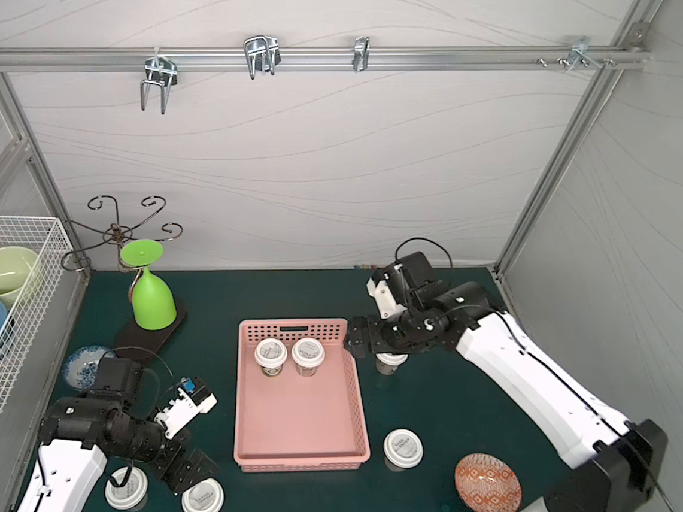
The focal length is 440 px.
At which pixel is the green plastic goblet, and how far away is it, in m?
(153, 305), 0.854 m
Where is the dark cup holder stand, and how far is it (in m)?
(116, 233), 0.851 m
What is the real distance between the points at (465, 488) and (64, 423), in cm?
72.7
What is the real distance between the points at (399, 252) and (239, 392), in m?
0.45
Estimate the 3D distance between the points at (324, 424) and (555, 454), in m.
0.51
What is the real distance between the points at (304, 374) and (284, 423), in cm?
12.6
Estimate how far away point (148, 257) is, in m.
0.79
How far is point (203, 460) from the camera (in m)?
0.64
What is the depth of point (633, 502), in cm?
46.7
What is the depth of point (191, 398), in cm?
65.1
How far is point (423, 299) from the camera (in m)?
0.60
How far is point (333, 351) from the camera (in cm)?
105.5
